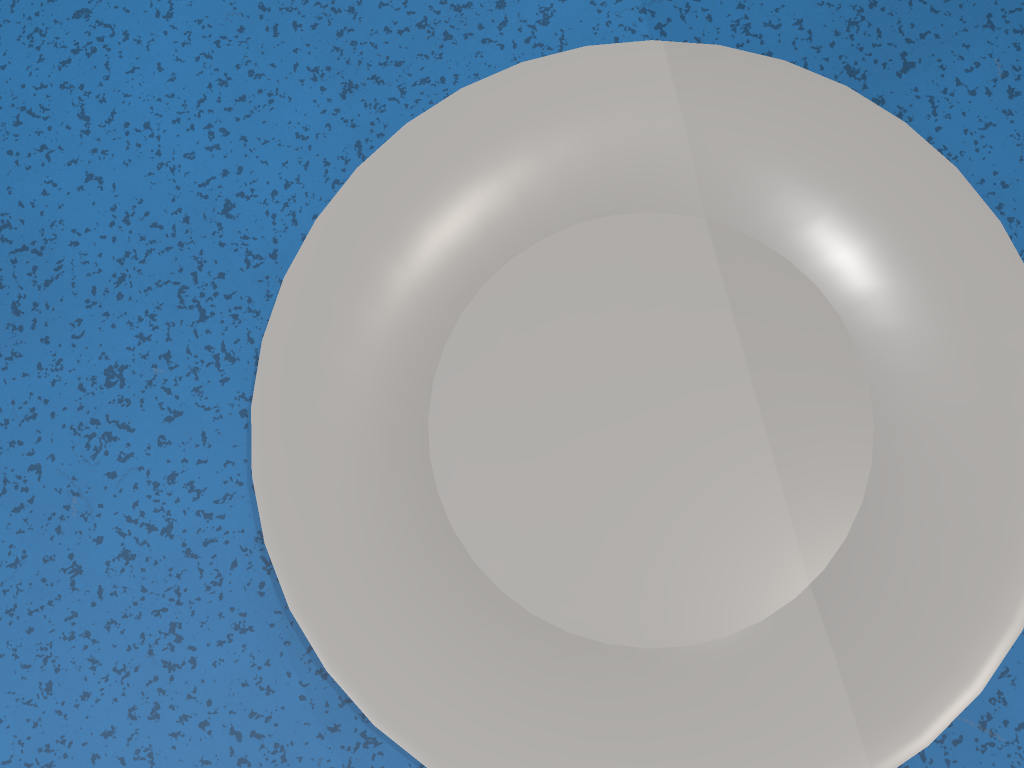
Find the distance between the plate seen at column 650, row 423 and pixel column 944, row 609. Approximately 73 mm
Estimate, in the real 3D scene, the distance from pixel column 278, row 373 to pixel column 818, row 444. Approximately 121 mm
How distant is pixel column 635, row 315 from pixel column 850, row 490? Approximately 61 mm
I'd like the distance from the camera to the plate seen at column 650, row 423. Approximately 285 mm
